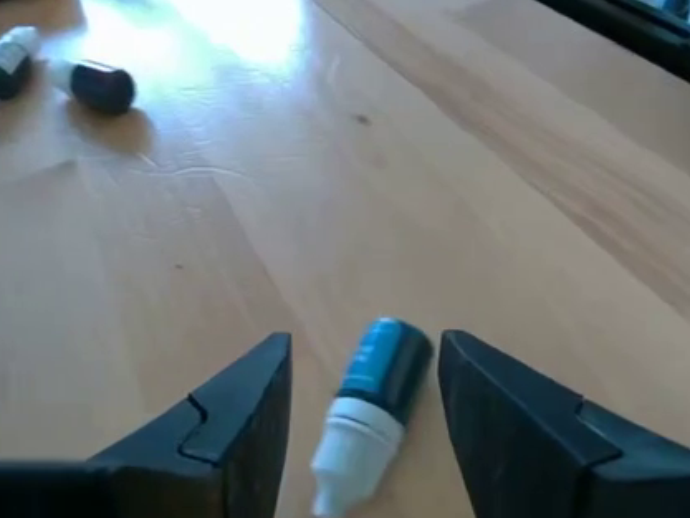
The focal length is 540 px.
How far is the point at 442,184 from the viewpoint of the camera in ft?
0.63

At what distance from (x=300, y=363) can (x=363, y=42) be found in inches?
8.45

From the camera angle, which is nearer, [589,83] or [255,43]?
[589,83]

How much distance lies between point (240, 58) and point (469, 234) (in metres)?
0.16

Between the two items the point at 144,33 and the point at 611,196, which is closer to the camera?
the point at 611,196

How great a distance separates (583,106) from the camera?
0.705 ft

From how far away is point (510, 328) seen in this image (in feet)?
0.49

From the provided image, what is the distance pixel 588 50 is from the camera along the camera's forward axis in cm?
24.2

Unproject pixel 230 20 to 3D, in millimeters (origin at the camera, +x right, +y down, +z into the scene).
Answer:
(-64, -132, 296)

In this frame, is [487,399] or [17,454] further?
[17,454]

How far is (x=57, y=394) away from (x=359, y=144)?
137 mm

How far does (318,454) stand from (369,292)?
0.188ft

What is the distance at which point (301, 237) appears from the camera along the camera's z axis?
0.18 meters

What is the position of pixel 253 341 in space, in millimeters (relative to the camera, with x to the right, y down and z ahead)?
(-27, 24, 154)

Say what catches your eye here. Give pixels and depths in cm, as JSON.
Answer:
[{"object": "small food coloring bottle", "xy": [369, 398], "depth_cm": 12.2}]

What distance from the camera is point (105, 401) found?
5.71 inches

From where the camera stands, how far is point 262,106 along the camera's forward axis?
23.5cm

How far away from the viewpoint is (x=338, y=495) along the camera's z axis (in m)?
0.11
